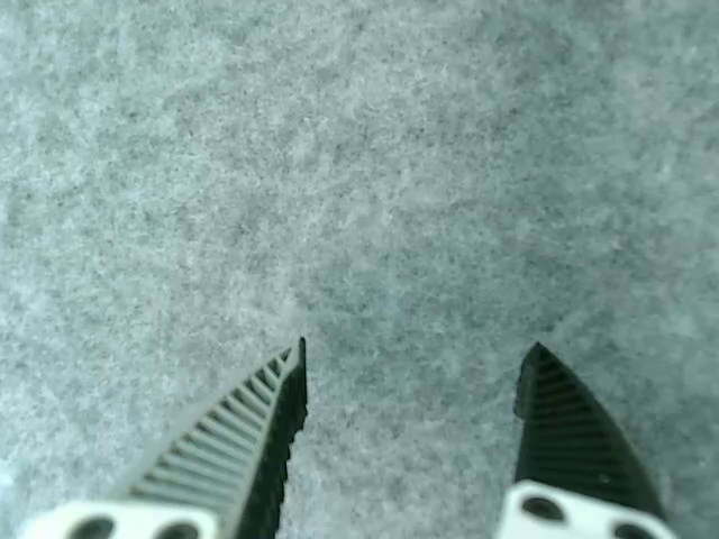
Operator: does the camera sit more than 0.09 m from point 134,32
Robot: yep
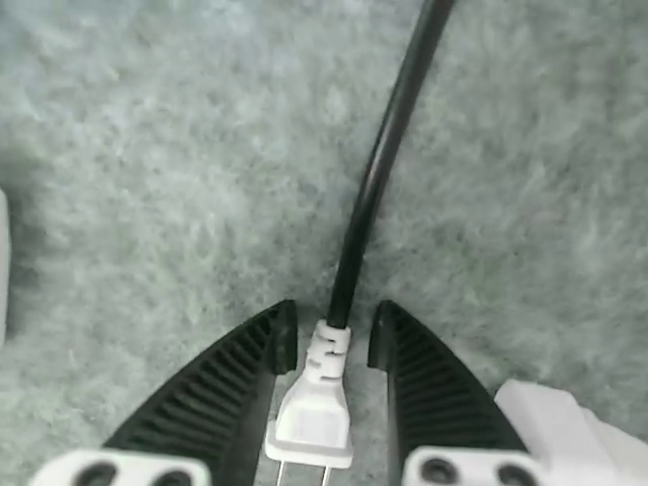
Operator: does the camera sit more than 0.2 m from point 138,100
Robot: nope
